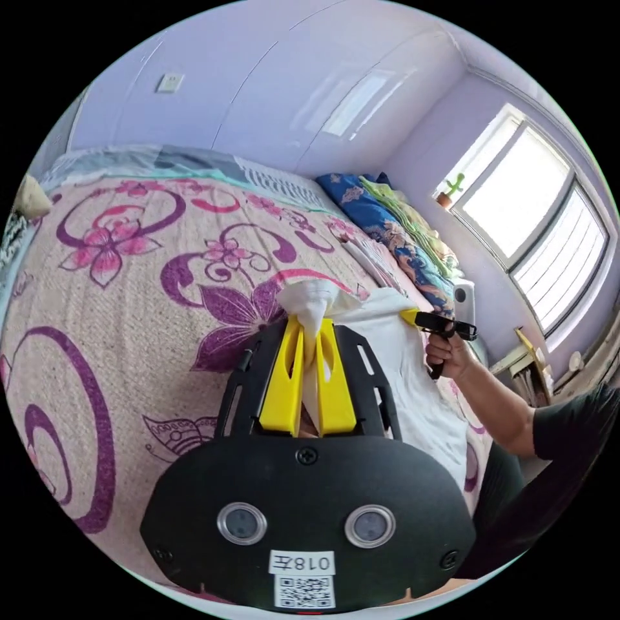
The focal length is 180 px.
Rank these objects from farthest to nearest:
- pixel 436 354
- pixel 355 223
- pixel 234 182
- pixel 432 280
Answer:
pixel 355 223 → pixel 432 280 → pixel 234 182 → pixel 436 354

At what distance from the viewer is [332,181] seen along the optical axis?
51.57 inches

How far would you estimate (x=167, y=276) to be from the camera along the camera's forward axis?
209 millimetres

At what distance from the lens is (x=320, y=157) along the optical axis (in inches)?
48.42

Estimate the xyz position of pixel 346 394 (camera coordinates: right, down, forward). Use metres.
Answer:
(0.014, 0.033, 0.072)

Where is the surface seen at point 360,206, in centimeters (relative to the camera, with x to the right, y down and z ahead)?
(34.5, -80.4, 115.9)

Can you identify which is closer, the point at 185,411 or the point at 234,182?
the point at 185,411

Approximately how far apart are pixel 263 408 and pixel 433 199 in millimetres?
2168

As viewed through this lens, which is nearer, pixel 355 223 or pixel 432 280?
pixel 432 280

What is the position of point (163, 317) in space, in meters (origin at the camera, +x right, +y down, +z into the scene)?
(-0.189, 0.001, 0.183)

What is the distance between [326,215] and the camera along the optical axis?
88.4cm

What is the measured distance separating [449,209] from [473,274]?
71.4cm

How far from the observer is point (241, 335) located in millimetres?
237

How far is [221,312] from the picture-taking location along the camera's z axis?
0.24 meters

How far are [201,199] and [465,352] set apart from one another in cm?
71.8

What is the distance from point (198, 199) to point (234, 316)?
37.2 centimetres

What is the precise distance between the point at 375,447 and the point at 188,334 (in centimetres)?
23.0

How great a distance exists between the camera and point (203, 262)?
0.863 feet

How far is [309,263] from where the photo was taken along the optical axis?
45.5cm

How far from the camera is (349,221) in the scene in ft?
3.48

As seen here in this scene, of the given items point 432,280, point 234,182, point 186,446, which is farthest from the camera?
point 432,280

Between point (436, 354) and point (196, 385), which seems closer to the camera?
point (196, 385)

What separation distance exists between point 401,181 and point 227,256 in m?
2.15
